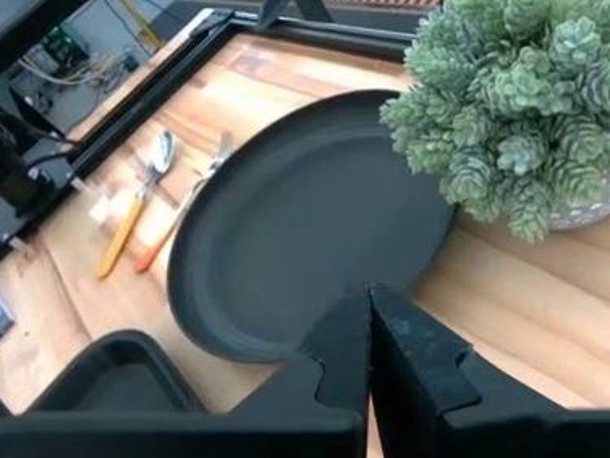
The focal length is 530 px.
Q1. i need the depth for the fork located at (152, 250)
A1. 20.6 inches

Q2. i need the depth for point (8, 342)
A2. 21.9 inches

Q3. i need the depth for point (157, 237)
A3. 21.0 inches

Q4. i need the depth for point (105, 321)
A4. 19.3 inches

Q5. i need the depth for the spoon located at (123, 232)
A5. 22.2 inches

